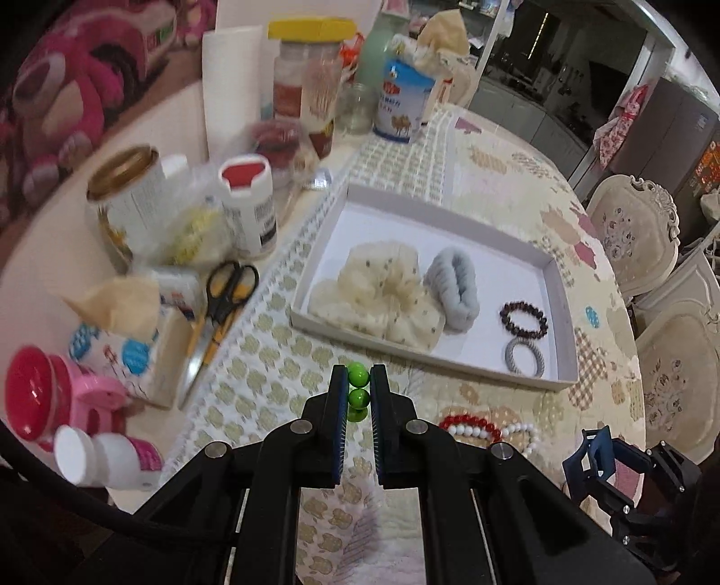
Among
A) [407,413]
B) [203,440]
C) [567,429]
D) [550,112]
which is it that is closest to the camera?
[407,413]

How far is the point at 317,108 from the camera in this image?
338mm

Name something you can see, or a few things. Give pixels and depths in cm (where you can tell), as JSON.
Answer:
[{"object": "paper roll", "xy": [232, 86], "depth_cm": 24.8}, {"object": "cream scrunchie", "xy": [383, 293], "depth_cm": 26.6}, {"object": "grey-blue scrunchie", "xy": [455, 288], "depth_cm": 26.5}, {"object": "tissue pack", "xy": [131, 342], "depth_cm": 17.8}, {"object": "green bead bracelet", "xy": [359, 381]}]

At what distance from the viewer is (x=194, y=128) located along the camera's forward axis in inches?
10.95

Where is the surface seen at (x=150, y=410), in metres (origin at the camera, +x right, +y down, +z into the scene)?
(-0.204, 0.105, 0.196)

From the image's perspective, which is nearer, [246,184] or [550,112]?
[246,184]

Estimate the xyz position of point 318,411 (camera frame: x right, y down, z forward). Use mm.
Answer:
(-15, 39, 94)

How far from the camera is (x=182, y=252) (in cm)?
24.0

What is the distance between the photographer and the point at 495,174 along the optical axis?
1.699 ft

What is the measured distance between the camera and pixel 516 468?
0.194 ft

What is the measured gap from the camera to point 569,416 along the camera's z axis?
10.09 inches

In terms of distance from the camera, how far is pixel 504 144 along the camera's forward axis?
2.144 feet

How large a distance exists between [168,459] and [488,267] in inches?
17.11

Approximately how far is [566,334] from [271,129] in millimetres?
477

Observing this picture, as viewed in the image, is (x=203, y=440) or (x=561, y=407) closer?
(x=203, y=440)

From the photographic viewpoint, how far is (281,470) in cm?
6.1

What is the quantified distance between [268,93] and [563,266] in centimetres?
56.5

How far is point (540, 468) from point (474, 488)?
26.3cm
